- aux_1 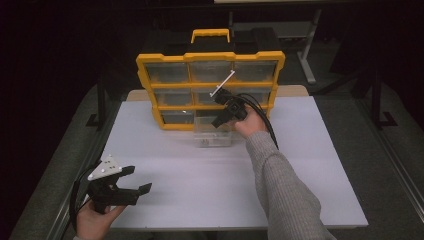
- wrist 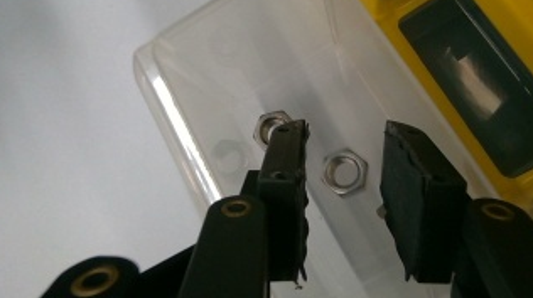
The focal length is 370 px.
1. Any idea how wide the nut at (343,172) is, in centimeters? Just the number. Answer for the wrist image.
2.3
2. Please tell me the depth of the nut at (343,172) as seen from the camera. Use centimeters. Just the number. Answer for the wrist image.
20.6
